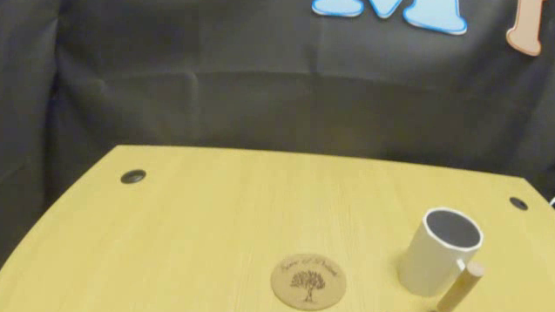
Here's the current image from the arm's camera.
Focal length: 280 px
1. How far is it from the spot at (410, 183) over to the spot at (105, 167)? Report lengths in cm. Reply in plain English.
They're about 71.6 cm apart.
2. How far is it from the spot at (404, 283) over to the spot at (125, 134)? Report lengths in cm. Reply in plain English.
They're about 93.4 cm apart.
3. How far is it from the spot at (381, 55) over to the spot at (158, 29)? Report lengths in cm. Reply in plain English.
They're about 63.7 cm apart.
